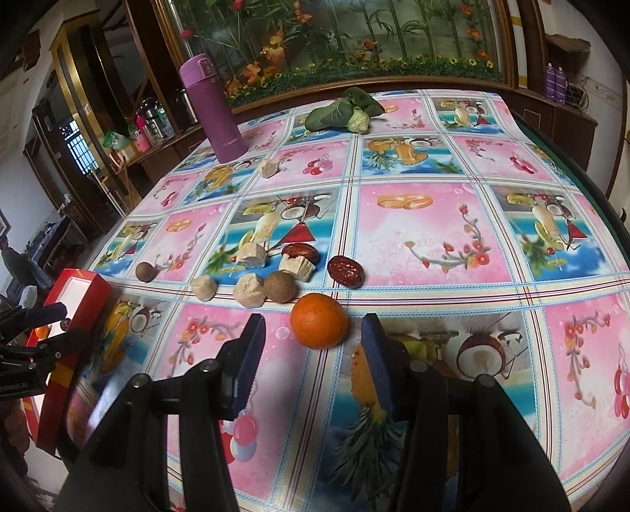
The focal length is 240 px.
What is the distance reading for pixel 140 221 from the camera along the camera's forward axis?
0.358m

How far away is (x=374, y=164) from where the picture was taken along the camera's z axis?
27.2 centimetres

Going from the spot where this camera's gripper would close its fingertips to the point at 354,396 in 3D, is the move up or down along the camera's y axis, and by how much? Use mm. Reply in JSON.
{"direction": "down", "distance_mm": 37}

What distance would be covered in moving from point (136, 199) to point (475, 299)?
2355mm

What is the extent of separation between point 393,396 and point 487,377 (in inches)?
1.49

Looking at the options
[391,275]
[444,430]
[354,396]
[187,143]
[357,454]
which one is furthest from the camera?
[187,143]

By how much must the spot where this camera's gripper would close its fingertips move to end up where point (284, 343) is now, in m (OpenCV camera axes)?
(-0.019, 0.017, 0.020)

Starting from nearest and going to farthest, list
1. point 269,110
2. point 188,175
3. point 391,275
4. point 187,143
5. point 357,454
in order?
1. point 357,454
2. point 391,275
3. point 188,175
4. point 269,110
5. point 187,143

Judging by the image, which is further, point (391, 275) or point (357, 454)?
point (391, 275)

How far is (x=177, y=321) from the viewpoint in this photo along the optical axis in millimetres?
183

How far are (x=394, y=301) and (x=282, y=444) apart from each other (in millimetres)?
111

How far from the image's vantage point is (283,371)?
0.136 meters

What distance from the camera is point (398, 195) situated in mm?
219

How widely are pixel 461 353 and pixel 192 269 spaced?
0.240 m

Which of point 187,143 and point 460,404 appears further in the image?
point 187,143

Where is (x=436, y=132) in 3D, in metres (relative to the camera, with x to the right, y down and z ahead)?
(0.197, -0.203, 0.309)

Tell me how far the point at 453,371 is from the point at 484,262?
8.7 centimetres

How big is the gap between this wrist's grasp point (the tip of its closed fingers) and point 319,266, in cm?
6.4

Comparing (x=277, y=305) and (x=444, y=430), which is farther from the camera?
(x=277, y=305)

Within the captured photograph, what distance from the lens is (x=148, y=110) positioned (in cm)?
123.2

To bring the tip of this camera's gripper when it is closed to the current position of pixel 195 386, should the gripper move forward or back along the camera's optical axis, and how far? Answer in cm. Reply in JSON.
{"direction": "back", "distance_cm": 6.6}

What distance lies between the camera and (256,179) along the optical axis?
32.3cm

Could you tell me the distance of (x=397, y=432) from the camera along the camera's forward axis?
0.095 metres

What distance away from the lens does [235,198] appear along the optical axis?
0.978ft

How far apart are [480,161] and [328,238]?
0.745 feet

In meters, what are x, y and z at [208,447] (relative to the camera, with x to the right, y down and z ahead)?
(-0.026, 0.047, 0.043)

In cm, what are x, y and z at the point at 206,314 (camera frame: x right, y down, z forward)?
(-8.6, 4.5, 18.0)
